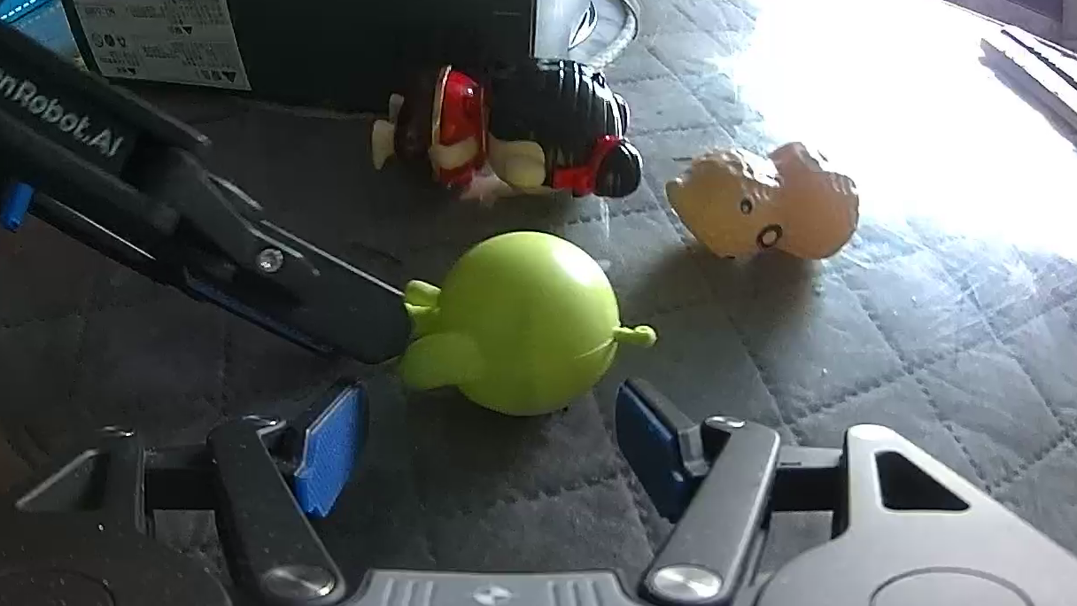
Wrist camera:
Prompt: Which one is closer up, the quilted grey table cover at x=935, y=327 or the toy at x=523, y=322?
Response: The toy

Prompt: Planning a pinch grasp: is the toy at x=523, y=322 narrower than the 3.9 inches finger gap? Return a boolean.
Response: True

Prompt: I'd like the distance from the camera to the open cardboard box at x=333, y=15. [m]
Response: Approximately 0.278 meters

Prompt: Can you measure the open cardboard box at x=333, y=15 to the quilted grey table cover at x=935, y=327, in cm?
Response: Approximately 28.2 centimeters

